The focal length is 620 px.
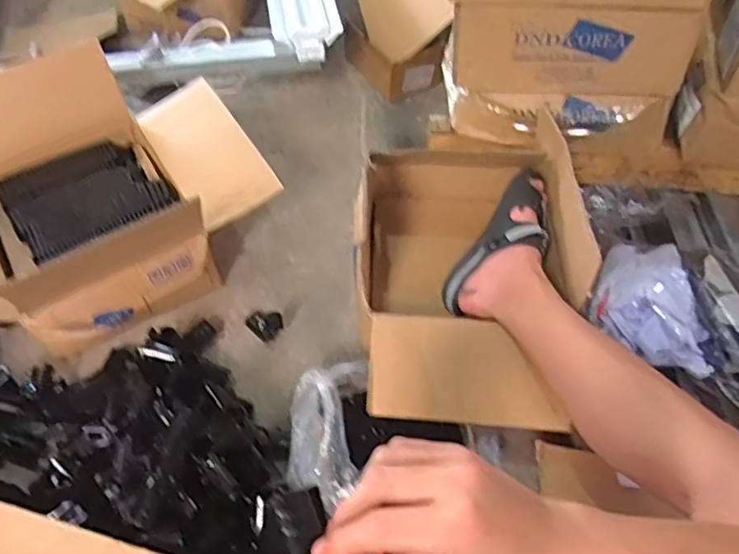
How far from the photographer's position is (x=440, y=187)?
3.383 feet

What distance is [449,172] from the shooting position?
1.01 metres

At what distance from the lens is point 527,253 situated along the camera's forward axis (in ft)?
2.72

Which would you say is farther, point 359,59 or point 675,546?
point 359,59

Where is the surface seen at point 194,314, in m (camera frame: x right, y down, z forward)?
(-0.276, 0.060, 0.976)

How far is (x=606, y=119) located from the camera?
90.0 cm

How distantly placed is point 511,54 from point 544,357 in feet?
1.35

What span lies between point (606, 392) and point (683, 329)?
22.2 cm

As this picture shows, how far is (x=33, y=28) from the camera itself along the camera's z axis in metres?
1.38

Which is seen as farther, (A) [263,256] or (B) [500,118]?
(A) [263,256]

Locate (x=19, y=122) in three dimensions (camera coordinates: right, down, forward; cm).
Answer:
(-55.6, -24.4, 97.6)

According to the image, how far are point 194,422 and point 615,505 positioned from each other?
0.53 m

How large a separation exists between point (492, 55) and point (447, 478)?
0.68 meters

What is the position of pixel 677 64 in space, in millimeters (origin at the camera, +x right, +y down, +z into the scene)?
(406, -281, 829)

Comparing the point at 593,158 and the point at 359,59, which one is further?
the point at 359,59

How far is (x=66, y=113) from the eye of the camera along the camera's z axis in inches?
39.51

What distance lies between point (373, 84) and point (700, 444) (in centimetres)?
92.0

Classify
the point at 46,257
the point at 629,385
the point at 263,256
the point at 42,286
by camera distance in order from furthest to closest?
the point at 263,256 > the point at 46,257 > the point at 42,286 > the point at 629,385

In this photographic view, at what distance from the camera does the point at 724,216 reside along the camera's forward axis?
1.01 metres

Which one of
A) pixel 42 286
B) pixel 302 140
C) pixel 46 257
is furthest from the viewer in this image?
pixel 302 140

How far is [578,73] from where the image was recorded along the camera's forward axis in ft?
2.79

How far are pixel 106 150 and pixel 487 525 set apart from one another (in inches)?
37.36

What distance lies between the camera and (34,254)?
92.0cm
